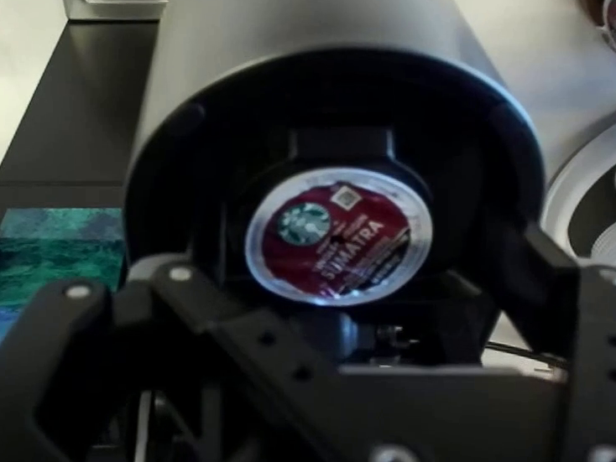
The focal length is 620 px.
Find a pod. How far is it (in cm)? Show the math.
Pixel: (339, 236)
Edge pixels: (245, 236), (431, 236)
Size in pixels = 431 - 245 = 186 px
Physical size ≈ 5.1 cm
Distance from the camera = focal length * physical size / size in pixels = 620 * 5.1 / 186 = 17.0 cm
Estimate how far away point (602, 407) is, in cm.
7.9
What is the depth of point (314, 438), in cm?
7.2
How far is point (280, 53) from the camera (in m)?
0.14
